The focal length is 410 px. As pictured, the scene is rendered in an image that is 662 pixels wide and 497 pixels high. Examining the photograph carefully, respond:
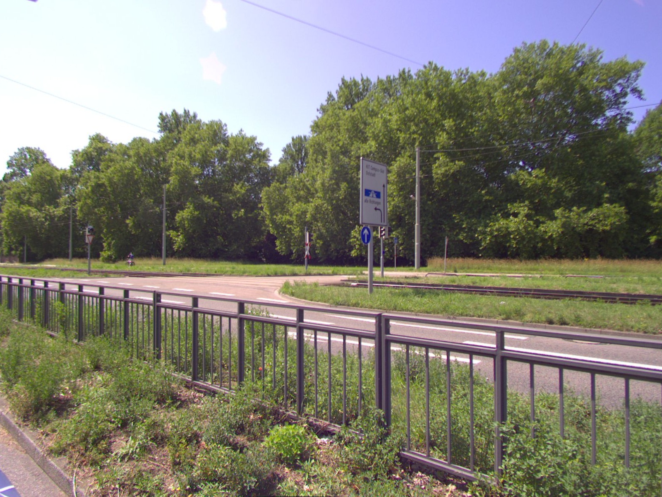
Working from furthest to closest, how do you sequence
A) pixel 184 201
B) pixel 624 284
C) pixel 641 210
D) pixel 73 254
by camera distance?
pixel 73 254
pixel 184 201
pixel 641 210
pixel 624 284

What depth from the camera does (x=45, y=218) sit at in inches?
2972

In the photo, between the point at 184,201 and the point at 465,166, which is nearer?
the point at 465,166

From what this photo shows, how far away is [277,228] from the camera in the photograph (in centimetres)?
5359

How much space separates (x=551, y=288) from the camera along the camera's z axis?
58.8 ft

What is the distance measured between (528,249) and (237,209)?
40.3 m

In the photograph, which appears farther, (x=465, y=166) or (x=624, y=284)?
(x=465, y=166)

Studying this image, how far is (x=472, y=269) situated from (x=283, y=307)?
82.1 feet

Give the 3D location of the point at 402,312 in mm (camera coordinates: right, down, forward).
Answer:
(1971, 1727, 11718)

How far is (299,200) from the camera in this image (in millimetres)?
56604

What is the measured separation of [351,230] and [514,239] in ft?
56.5

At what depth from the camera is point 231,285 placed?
21.7m

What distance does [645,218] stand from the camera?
41847 mm

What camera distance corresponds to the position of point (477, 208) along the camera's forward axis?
41.7 m

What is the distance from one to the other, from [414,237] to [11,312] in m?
38.5

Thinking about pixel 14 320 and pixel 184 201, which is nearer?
pixel 14 320

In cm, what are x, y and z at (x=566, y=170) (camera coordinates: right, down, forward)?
(2306, -751, 4253)

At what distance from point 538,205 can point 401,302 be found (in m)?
34.1

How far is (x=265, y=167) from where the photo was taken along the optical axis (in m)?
70.6

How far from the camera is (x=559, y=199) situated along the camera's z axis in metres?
42.2

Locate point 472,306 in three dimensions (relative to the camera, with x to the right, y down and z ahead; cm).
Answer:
(369, 148, 1117)

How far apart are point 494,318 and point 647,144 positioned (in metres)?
61.7

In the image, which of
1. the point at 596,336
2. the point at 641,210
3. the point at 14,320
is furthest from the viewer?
the point at 641,210
